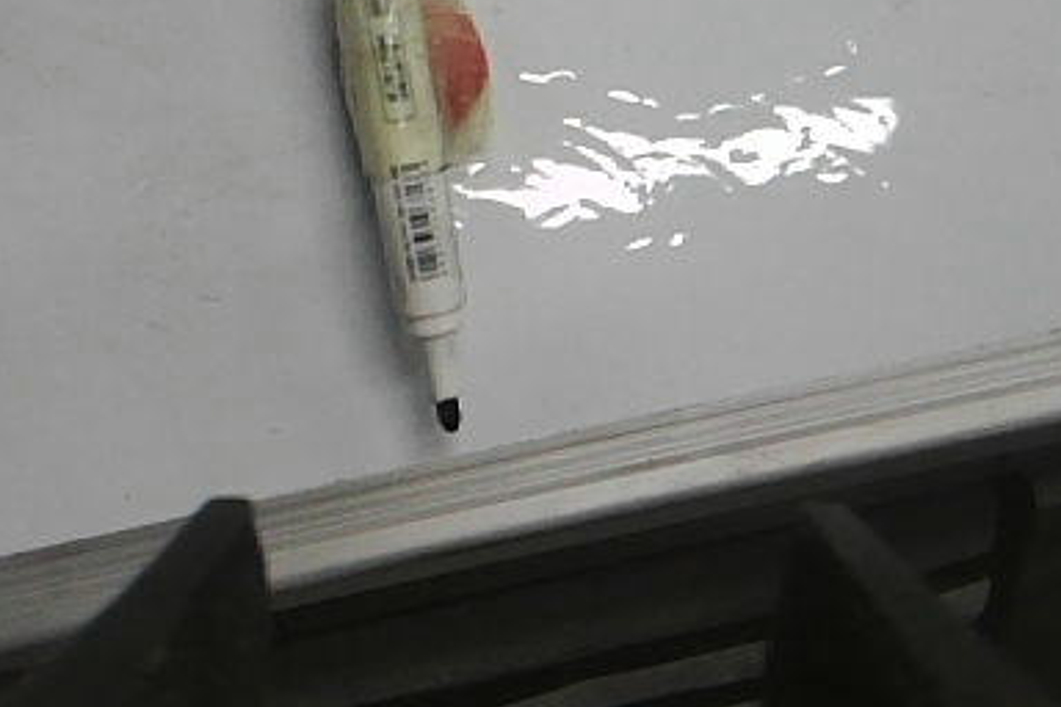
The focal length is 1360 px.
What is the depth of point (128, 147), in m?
0.280
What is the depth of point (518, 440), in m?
0.294
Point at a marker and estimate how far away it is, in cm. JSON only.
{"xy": [388, 78], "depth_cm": 26.0}
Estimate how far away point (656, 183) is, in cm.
29.3
